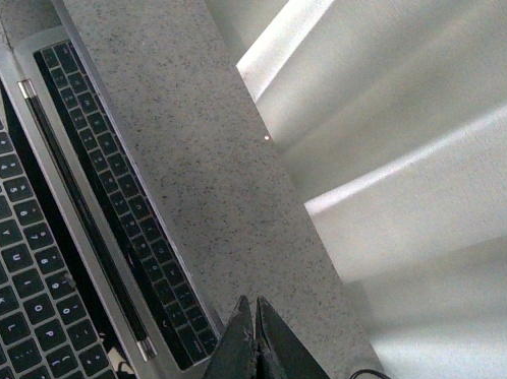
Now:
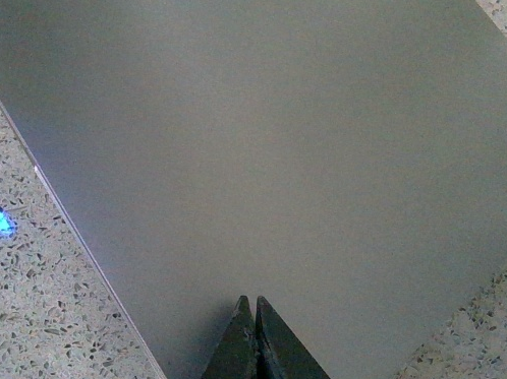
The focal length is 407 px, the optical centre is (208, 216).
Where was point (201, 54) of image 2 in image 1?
out of view
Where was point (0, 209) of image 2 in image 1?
out of view
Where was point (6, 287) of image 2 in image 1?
out of view
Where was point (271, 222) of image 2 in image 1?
out of view
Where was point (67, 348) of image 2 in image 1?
out of view
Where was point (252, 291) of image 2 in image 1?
moved
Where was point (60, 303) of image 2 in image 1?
out of view
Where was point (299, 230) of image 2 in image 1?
out of view
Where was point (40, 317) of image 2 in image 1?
out of view
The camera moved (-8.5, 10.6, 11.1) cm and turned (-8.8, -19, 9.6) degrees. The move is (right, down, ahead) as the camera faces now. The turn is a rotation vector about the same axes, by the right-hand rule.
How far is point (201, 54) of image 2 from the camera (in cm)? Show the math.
Match in image 1: out of view, so can't triangulate
Depth: about 12.6 cm
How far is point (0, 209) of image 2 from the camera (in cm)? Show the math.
Match in image 1: out of view, so can't triangulate
Depth: about 15.8 cm
